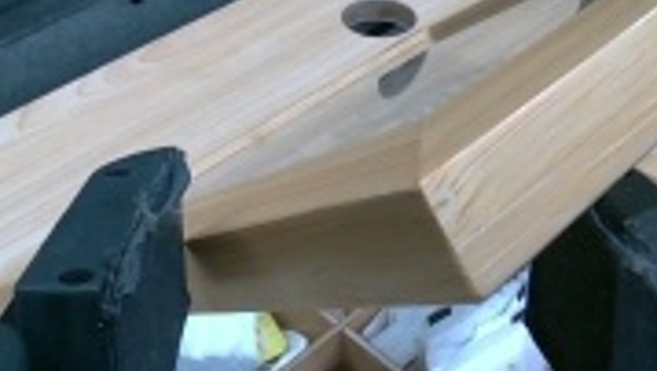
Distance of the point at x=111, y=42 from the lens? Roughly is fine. 1744 mm
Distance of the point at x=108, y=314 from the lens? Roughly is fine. 75 mm
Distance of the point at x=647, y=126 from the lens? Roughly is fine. 93 mm
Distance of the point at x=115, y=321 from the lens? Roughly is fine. 75 mm
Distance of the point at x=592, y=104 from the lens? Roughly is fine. 88 mm
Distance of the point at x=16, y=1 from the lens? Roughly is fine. 1861 mm
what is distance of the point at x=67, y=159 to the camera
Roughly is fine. 427 mm
